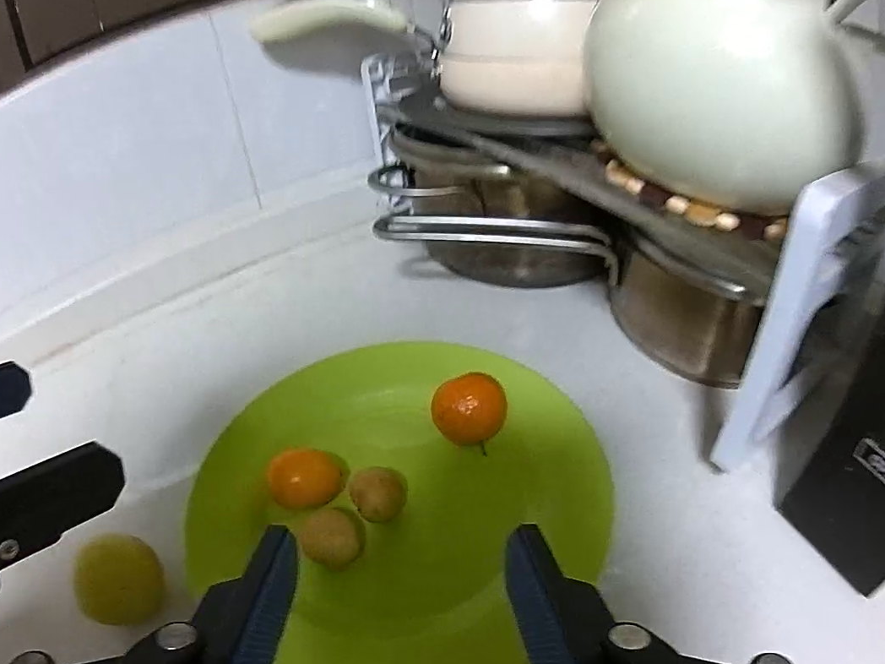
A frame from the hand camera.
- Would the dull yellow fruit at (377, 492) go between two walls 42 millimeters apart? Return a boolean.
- true
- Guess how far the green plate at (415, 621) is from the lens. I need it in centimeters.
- 21.6 centimeters
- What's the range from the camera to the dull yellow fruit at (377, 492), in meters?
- 0.247 meters
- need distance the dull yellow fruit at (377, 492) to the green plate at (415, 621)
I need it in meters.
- 0.064 meters
